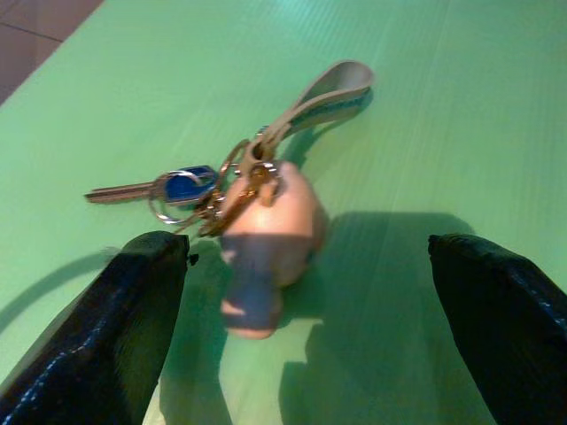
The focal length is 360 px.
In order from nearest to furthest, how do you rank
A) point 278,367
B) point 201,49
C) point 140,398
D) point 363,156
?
point 140,398 → point 278,367 → point 363,156 → point 201,49

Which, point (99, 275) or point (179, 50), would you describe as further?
point (179, 50)

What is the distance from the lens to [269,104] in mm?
142

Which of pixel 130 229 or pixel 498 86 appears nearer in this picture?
pixel 130 229

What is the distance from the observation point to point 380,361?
0.327 ft

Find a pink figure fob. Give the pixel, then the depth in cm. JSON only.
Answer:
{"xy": [266, 226], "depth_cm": 9.7}

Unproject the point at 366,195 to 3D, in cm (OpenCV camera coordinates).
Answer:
(2.9, -0.5, 12.3)

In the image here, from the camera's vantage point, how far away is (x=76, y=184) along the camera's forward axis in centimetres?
12.7

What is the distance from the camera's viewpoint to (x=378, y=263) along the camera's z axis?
0.371 feet

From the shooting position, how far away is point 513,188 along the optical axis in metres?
0.123

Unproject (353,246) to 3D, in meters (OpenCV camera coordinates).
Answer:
(0.022, 0.012, 0.116)

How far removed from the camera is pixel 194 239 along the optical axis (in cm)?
11.4

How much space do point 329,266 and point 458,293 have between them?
1.51 inches

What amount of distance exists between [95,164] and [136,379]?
0.089 meters

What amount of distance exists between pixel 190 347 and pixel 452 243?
0.076m

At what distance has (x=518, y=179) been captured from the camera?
12.5 cm

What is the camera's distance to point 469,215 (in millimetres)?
119

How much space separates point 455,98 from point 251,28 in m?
0.095
